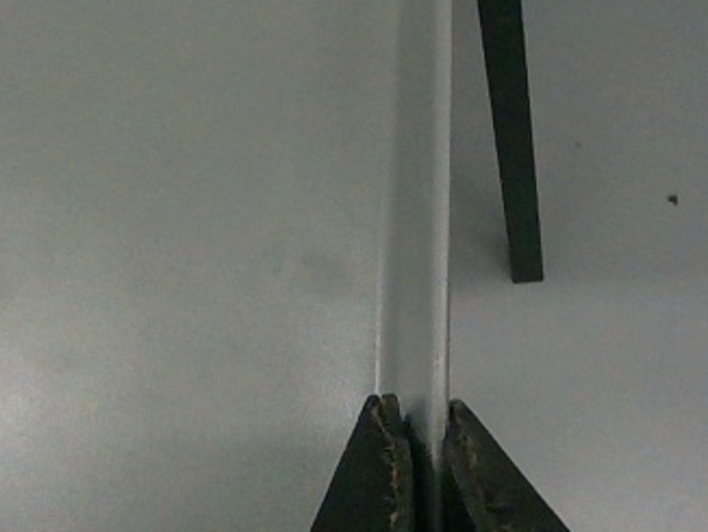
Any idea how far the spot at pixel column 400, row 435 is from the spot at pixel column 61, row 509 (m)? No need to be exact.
0.05 m
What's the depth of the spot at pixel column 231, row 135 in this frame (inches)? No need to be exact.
5 in or so.
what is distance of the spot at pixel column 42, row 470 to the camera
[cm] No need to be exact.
That's 11 cm.
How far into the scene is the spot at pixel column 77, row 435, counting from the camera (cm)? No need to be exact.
11 cm.
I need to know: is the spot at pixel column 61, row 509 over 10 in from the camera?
no
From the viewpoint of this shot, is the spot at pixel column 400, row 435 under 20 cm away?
yes
